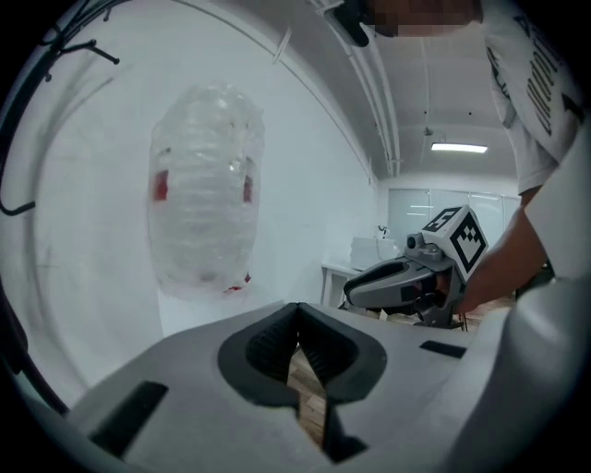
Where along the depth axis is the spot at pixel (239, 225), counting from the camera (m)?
The camera is 0.288 m from the spot at pixel (239, 225).

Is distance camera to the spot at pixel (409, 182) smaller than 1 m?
No

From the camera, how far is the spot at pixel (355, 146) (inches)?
Somewhere near 65.4 in.

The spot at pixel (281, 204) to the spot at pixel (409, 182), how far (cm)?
I get 364.7 cm.

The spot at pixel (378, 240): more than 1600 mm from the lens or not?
No

